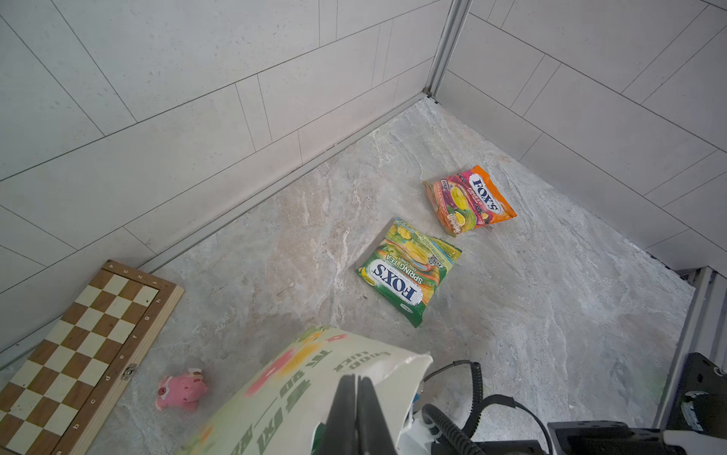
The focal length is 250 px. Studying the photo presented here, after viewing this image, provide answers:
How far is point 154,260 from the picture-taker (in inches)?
17.89

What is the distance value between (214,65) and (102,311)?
36.1cm

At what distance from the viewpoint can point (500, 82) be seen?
628mm

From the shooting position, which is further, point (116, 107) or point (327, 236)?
point (327, 236)

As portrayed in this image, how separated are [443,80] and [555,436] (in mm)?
779

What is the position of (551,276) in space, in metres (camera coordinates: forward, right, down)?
(0.492, 0.387, 0.063)

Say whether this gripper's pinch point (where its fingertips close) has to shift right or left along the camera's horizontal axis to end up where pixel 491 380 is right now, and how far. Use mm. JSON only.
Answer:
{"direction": "right", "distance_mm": 221}

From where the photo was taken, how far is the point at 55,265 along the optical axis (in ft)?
1.169

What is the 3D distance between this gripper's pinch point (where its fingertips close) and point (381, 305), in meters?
0.351

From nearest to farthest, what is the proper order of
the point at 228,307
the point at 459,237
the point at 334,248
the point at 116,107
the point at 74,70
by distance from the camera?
the point at 74,70 → the point at 116,107 → the point at 228,307 → the point at 334,248 → the point at 459,237

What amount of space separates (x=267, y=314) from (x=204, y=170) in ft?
0.816

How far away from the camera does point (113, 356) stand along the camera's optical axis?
34.4cm

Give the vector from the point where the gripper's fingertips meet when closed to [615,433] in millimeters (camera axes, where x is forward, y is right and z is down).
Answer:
(120, 224, 99)

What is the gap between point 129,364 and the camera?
34.7 centimetres

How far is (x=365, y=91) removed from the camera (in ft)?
1.917

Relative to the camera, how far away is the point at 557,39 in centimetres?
51.8

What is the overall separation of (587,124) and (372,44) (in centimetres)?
49.3

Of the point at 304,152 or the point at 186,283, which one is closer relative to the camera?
the point at 186,283

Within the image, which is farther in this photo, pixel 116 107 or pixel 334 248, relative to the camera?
pixel 334 248

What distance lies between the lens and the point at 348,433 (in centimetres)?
6.7

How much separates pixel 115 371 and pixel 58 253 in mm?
172

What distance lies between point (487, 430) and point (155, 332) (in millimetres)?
508

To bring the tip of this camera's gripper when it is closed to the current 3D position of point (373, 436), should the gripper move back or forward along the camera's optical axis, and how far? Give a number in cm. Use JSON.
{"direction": "back", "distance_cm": 2.9}

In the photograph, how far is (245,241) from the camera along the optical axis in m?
0.470

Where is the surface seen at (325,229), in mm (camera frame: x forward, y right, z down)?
(495, -51, -23)

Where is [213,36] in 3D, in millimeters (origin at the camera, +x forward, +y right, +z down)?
(318, -172, -240)

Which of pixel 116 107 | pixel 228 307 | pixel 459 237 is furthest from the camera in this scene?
pixel 459 237
